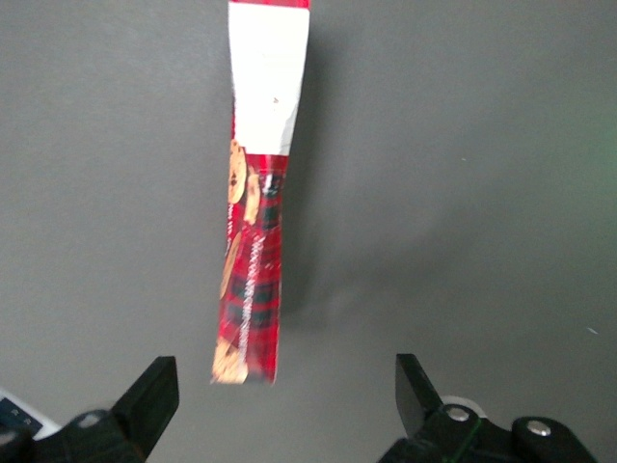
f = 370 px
When point (362, 422) and point (410, 231) are compared by distance to the camera, the closer is point (410, 231).
Depth comparison of point (59, 205) and point (222, 395): the farther is point (222, 395).
The camera is separated from point (26, 291) by 293 millimetres.
